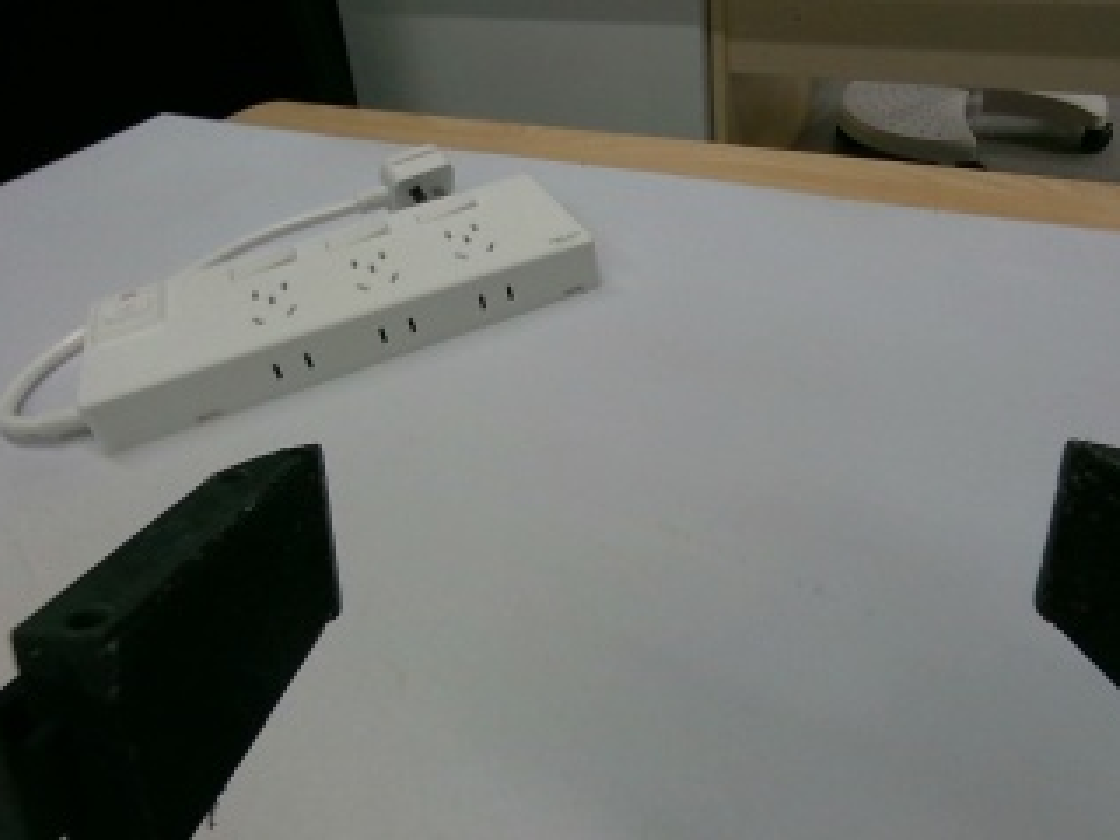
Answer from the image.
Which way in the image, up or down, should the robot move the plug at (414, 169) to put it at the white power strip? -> Down
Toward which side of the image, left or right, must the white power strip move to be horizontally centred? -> Right
